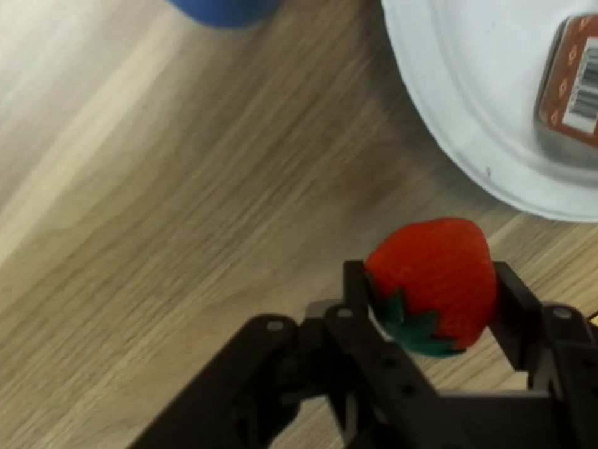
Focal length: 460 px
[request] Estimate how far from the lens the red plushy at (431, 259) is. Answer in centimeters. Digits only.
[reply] 14.0
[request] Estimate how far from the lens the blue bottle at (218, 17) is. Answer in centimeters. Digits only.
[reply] 9.6
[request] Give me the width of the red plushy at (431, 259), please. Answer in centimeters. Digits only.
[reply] 4.0
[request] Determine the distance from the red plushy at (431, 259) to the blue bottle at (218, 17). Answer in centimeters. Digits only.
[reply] 8.8
